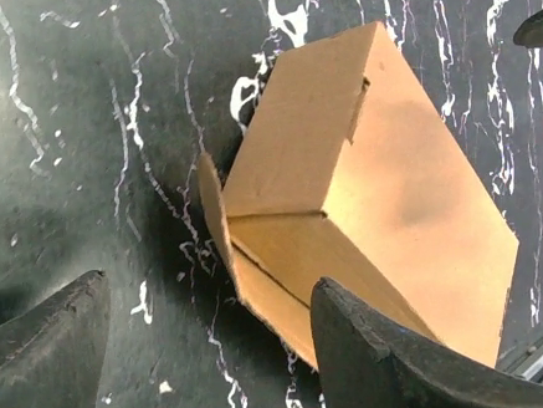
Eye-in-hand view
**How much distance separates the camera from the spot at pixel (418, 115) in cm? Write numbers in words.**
twenty-four centimetres

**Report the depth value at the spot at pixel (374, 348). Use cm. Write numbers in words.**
nine centimetres

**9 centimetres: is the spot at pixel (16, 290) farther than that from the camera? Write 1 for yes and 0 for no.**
1

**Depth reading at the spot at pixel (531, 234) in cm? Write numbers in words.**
fifty-one centimetres

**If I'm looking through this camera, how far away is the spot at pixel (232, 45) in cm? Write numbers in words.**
twenty-three centimetres

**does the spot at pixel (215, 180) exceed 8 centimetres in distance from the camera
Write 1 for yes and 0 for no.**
1

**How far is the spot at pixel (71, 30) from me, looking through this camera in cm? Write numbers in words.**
seventeen centimetres

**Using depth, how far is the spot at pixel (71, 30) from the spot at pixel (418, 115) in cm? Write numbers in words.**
fifteen centimetres

